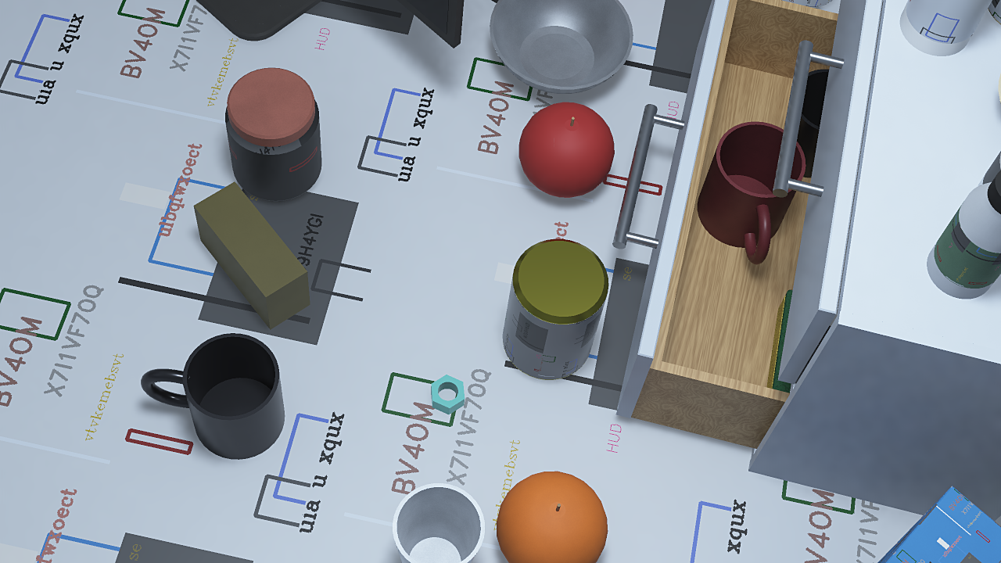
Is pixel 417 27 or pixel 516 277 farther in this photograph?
pixel 417 27

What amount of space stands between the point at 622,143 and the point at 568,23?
13.5 centimetres

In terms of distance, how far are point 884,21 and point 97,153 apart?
0.664 metres

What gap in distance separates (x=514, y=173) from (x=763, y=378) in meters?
0.282

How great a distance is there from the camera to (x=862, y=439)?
1094mm

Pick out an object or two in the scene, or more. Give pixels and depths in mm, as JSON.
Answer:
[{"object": "can", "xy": [554, 308], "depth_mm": 1123}]

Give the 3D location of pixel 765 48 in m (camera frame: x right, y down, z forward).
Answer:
(0.239, -0.209, 1.338)

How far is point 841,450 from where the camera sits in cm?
111.8

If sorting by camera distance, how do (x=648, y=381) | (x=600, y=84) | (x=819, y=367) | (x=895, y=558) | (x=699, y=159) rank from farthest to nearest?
(x=600, y=84) → (x=699, y=159) → (x=648, y=381) → (x=819, y=367) → (x=895, y=558)

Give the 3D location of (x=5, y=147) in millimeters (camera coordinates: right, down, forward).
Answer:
(-427, -115, 1282)

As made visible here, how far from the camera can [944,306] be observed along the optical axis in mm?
972

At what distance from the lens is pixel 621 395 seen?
3.882 ft

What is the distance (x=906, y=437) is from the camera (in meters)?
1.075

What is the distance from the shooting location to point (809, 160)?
128.5 cm

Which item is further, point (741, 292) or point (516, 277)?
point (741, 292)

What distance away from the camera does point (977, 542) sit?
0.949 metres

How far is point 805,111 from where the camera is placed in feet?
4.278

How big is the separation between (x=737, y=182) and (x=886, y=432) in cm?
30.7
